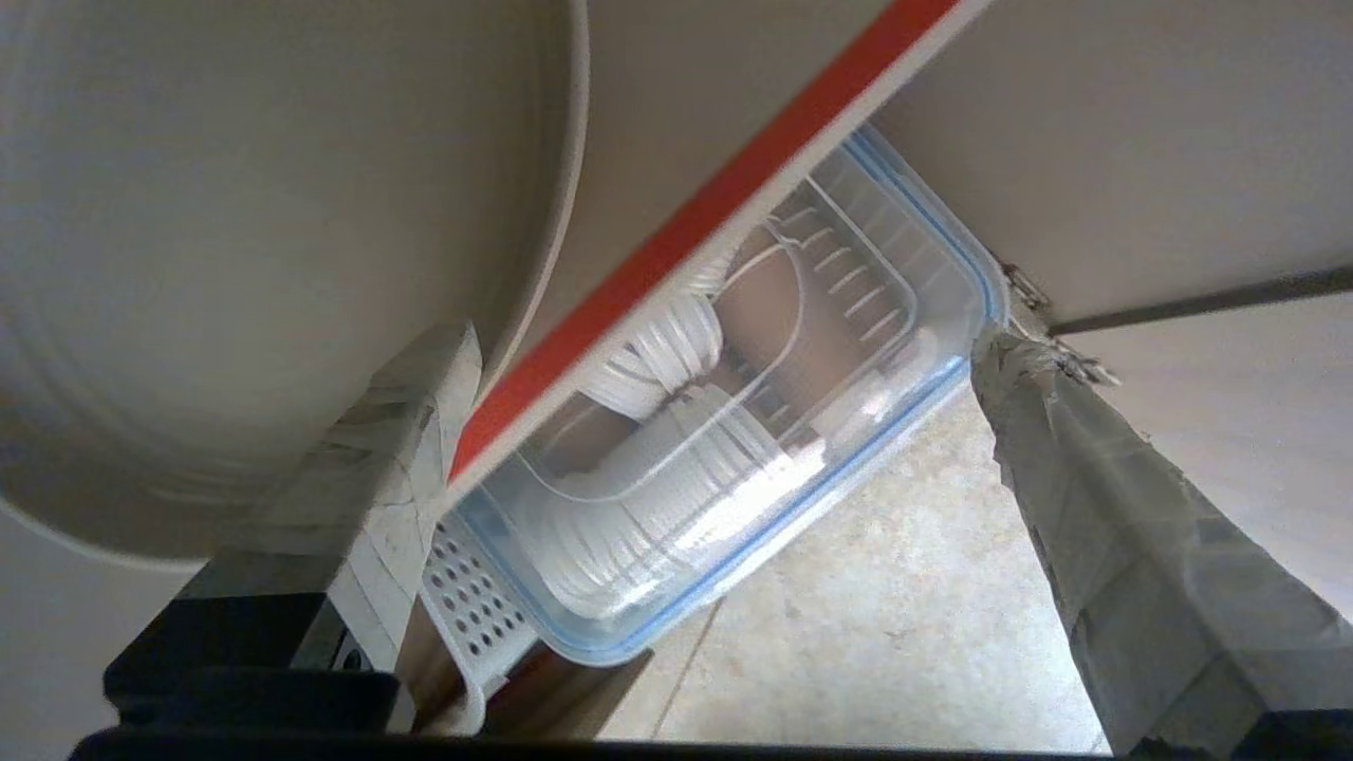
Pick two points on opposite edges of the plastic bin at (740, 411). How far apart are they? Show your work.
True size ≈ 30.3 cm
Opposite edges: (521, 608), (953, 220)
Apparent size = √((953 − 521)² + (608 − 220)²) = 581 px
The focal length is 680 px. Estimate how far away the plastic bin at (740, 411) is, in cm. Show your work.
Distance = focal length × true size / apparent size = 680 × 30.3 / 581 = 35.5 cm
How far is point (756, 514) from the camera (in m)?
0.349
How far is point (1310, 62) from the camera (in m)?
0.135
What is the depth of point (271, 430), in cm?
16.9
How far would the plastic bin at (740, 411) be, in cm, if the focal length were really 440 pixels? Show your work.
Distance = focal length × true size / apparent size = 440 × 30.3 / 581 = 22.9 cm
